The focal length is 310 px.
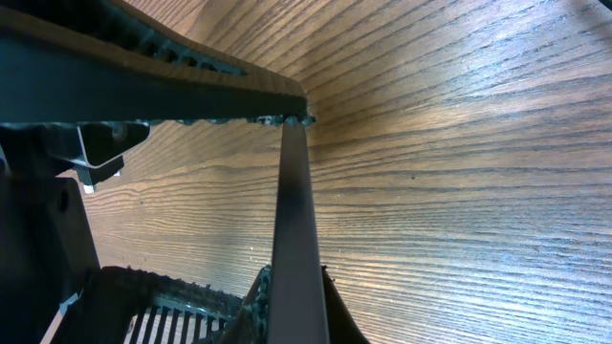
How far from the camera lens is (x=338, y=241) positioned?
22.1 centimetres

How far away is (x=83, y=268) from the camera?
4.99 inches

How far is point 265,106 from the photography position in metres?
0.10

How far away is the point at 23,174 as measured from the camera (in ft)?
0.35

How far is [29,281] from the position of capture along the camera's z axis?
0.355 feet

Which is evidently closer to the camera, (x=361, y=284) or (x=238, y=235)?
(x=361, y=284)

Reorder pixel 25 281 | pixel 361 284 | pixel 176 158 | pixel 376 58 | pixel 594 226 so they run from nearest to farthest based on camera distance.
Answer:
1. pixel 25 281
2. pixel 594 226
3. pixel 376 58
4. pixel 361 284
5. pixel 176 158

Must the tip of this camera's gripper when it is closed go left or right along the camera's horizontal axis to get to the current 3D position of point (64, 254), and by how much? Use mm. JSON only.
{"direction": "left", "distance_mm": 90}

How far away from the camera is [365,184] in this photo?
19.7 cm

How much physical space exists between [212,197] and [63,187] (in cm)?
18.5

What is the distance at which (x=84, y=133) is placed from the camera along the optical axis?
132 millimetres

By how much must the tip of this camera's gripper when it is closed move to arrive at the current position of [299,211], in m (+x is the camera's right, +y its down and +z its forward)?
(-0.001, -0.022, 0.000)

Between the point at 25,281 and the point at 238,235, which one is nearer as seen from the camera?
the point at 25,281

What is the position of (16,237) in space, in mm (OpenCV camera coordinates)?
(-96, 22, 103)

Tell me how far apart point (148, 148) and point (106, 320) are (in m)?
0.26

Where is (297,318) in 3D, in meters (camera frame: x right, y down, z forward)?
(-0.001, 0.031, 0.065)

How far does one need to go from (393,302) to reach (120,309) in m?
0.16

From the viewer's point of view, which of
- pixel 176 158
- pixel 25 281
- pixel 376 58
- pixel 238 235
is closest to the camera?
pixel 25 281

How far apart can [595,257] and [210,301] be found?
171mm

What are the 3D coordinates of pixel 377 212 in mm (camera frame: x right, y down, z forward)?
(47, 27, 198)

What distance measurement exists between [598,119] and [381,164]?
98mm

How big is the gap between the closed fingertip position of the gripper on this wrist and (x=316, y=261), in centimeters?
1.9

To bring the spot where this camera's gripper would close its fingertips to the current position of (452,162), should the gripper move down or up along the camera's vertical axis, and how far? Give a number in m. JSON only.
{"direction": "up", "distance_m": 0.039}

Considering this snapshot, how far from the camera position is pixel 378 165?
189mm

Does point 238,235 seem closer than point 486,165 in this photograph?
No

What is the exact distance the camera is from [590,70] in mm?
124
